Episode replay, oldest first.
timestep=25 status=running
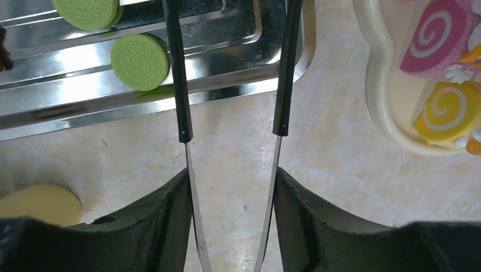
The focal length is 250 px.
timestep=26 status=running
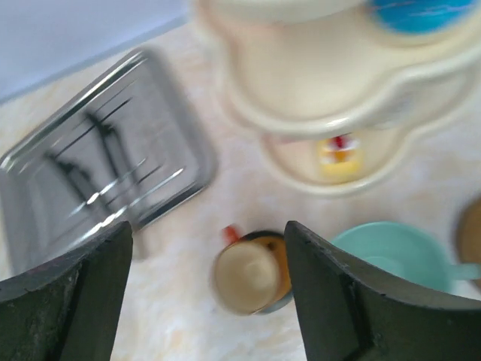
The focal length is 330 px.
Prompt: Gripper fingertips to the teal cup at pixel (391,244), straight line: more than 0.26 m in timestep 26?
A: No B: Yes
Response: A

